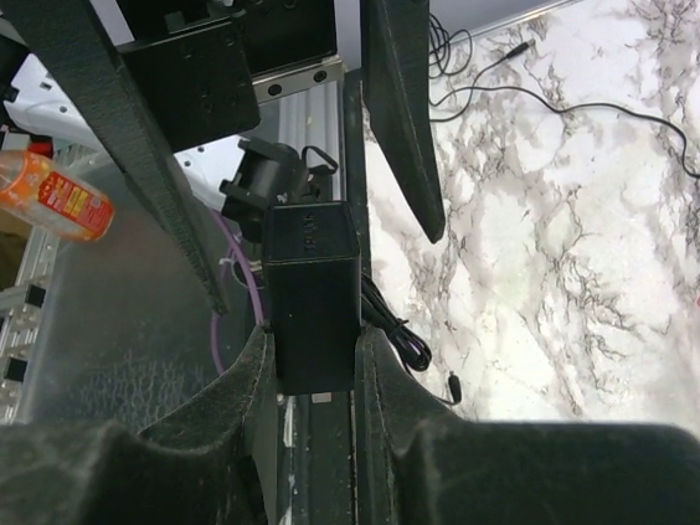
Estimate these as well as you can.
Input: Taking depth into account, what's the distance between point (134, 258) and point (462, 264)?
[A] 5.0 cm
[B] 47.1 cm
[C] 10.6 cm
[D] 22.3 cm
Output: B
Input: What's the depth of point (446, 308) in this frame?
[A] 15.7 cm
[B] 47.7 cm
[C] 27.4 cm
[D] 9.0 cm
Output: B
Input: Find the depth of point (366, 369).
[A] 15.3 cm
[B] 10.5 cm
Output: B
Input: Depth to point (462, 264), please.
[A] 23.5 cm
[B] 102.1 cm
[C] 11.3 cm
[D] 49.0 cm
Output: D
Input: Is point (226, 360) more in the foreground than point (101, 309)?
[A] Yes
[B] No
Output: A
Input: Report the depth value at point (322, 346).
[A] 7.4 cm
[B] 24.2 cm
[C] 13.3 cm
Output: C
